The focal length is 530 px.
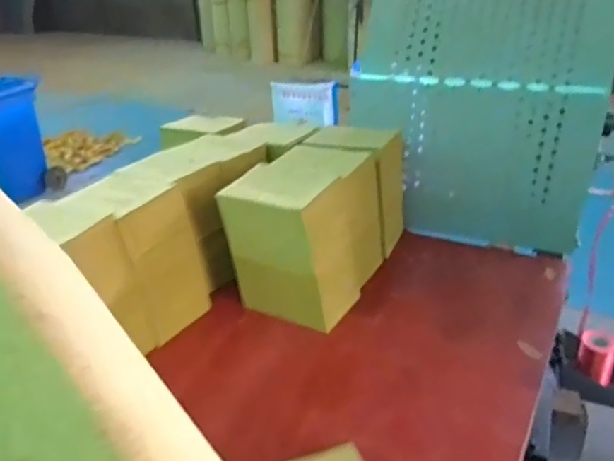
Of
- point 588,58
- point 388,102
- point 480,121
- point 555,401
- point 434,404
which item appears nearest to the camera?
point 434,404

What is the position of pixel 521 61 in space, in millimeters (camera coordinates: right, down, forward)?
(390, -307, 967)

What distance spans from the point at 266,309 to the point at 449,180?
0.50 m

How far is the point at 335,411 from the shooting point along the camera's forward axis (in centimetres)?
67.8

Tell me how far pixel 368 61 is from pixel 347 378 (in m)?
0.69

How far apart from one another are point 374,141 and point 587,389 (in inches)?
46.78

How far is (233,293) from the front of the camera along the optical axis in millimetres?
912

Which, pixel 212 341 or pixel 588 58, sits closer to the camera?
pixel 212 341

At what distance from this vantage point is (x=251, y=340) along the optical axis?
2.650 feet

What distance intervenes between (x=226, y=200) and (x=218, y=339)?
214 millimetres

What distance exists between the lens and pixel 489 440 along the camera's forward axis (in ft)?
2.06

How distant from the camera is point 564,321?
5.354ft

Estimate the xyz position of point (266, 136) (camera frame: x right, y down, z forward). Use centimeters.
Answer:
(-7.7, -17.8, 100.5)

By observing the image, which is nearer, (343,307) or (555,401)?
(343,307)

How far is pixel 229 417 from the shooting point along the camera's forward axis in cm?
67.3

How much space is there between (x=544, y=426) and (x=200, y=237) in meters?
1.09

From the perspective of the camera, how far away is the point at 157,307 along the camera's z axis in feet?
2.65

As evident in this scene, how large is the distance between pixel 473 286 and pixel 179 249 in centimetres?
48.9

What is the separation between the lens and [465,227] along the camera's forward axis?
114.0cm

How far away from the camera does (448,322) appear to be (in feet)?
2.71

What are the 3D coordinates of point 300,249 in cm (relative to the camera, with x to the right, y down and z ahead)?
(-0.9, 2.7, 77.5)

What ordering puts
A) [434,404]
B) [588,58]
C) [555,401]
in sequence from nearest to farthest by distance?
[434,404], [588,58], [555,401]
